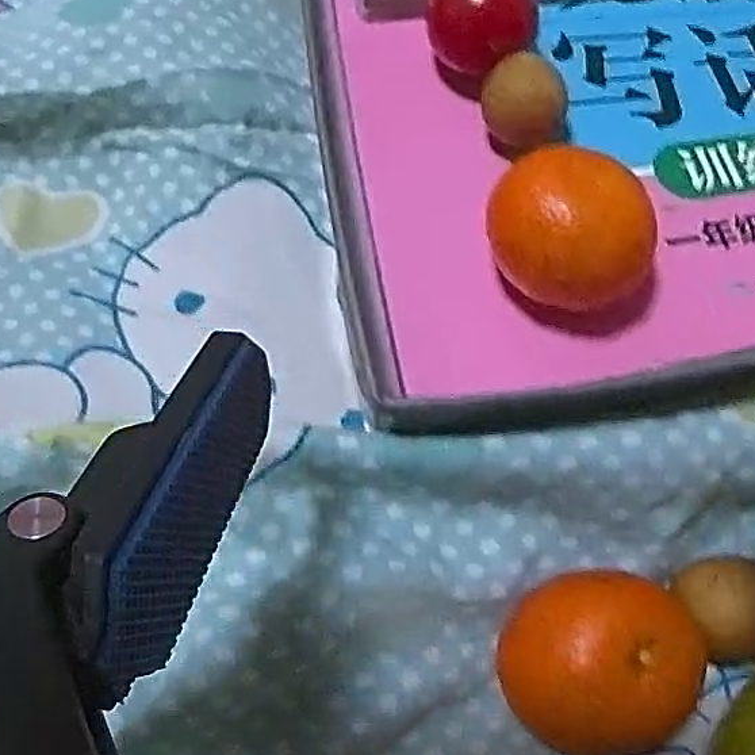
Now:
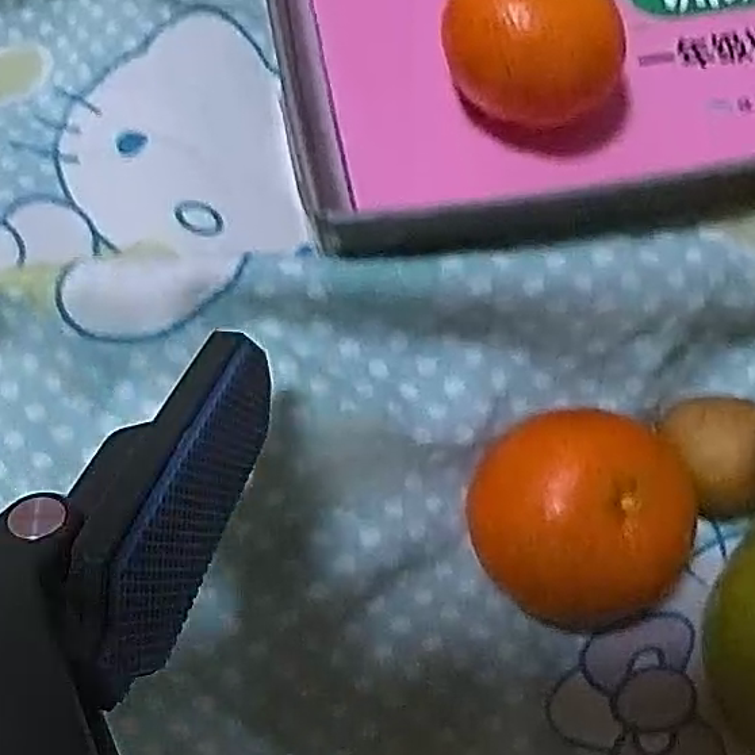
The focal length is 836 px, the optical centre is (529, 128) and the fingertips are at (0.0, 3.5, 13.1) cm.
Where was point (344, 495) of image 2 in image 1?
[388, 644]
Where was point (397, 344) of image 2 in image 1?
[439, 508]
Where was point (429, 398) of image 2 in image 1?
[467, 559]
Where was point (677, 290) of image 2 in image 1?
[696, 466]
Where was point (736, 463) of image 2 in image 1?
[745, 617]
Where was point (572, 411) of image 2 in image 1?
[595, 570]
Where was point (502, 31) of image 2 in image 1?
[544, 228]
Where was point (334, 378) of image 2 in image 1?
[383, 538]
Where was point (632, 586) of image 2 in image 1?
[645, 727]
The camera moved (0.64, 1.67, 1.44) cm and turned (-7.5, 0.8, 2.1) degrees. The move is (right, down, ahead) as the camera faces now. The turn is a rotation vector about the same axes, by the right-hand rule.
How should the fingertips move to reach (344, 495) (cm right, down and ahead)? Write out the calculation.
In image 1: (388, 644)
Lens distortion: large, but it mostly cancels out here
With the camera's turn undone = (388, 644) rotated by (7.5, -0.8, -2.1) degrees = (402, 509)
Parallax in x = 402 − 344 = 58 px
Pixels from centre = 402 − 529 = -127 px
Depth = (focal length × move right − pixels from centre × move ahead) / parallax = (836 × 0.64 − (-127) × 1.44) / 58 = (535.04 − (-182.88)) / 58 = 717.92 / 58 = 12.4 cm
Right of the camera ≈ -3.0 cm
Down from the camera ≈ 6.0 cm
Offset = (right, down, depth) − fingertips = (-3.0, 6.0, 12.4) − (0.0, 3.5, 13.1) = (-3.0, 2.5, -0.7) cm
If I closed now, would that point be between the fingertips? no
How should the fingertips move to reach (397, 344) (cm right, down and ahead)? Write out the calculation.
In image 1: (439, 508)
Lens distortion: large, but it mostly cancels out here
With the camera's turn undone = (439, 508) rotated by (7.5, -0.8, -2.1) degrees = (443, 386)
Parallax in x = 443 − 397 = 46 px
Pixels from centre = 443 − 529 = -86 px
Depth = (focal length × move right − pixels from centre × move ahead) / parallax = (836 × 0.64 − (-86) × 1.44) / 46 = (535.04 − (-123.84)) / 46 = 658.88 / 46 = 14.3 cm
Right of the camera = (x − centre x) × depth / focal length = (397 − 529) × 14.3 / 836 = -2.3 cm
Down from the camera = (y − centre y) × depth / focal length = (344 − 128) × 14.3 / 836 = 3.7 cm
Offset = (right, down, depth) − fingertips = (-2.3, 3.7, 14.3) − (0.0, 3.5, 13.1) = (-2.3, 0.2, 1.2) cm
If I closed now, would that point be between the fingertips? maybe
